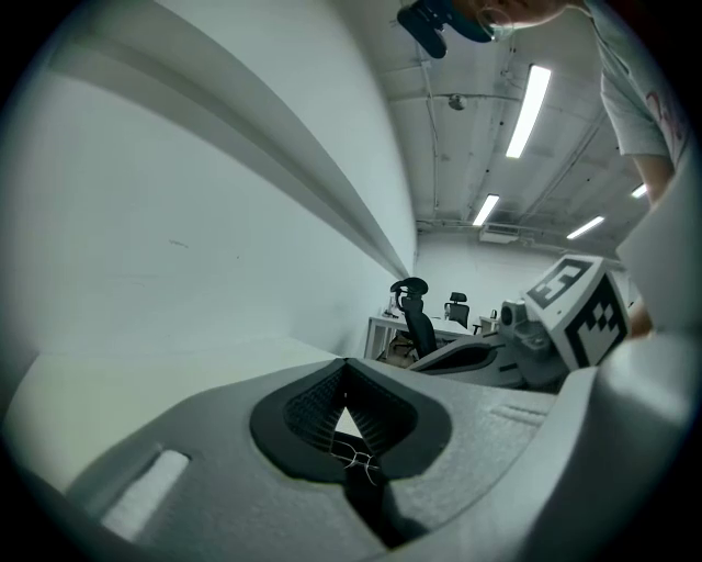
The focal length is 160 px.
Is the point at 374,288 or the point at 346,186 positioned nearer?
the point at 346,186

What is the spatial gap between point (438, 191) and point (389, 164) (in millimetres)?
2218

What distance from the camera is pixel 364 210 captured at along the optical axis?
36.93 inches

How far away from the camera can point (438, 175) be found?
242.2cm

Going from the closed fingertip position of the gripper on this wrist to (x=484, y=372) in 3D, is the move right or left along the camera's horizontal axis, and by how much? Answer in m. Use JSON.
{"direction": "right", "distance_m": 0.093}

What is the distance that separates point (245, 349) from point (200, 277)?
26.2 cm

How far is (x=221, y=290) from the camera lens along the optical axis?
16.22 inches

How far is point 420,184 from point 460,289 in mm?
2650

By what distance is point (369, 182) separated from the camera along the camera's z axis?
0.89 m

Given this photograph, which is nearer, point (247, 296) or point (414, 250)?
point (247, 296)

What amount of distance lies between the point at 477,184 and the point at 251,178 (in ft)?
11.70

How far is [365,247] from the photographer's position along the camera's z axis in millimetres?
1363

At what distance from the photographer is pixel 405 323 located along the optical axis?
4.980 feet

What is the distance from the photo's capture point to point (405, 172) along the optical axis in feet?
6.80

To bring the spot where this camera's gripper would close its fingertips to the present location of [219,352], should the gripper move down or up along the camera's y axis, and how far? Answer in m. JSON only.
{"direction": "down", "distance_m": 0.158}

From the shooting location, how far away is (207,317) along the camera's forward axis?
37.8cm

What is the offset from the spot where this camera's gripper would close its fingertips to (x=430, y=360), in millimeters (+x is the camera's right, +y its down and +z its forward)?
(73, 27, 36)

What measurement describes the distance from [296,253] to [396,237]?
1292 mm

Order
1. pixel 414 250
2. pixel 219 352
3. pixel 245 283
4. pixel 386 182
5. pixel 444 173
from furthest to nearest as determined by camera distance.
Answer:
pixel 414 250, pixel 444 173, pixel 386 182, pixel 245 283, pixel 219 352

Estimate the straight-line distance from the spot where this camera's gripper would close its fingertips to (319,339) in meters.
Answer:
0.87

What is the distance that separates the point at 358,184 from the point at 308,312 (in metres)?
0.69

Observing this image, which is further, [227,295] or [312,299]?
[312,299]

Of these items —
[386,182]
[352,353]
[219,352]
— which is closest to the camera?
[219,352]

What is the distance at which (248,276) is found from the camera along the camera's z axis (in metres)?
0.49

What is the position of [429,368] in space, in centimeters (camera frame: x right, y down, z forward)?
(7.9, 8.7, 14.2)

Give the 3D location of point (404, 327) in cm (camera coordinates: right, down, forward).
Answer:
(52.1, 45.3, 149.6)

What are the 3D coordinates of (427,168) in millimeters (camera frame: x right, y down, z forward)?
(1241, -1783, 2201)
